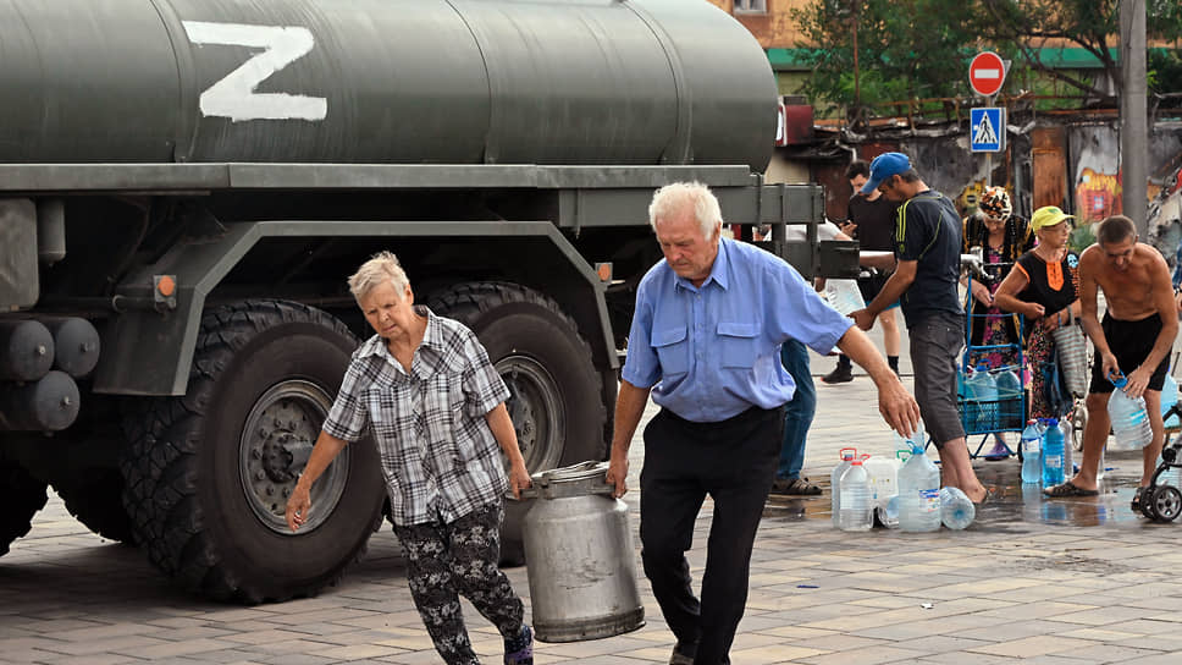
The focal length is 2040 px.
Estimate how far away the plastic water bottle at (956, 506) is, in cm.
1007.8
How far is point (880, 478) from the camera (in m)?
10.273
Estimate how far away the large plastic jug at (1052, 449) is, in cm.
1163.3
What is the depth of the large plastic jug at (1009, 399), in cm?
1216.4
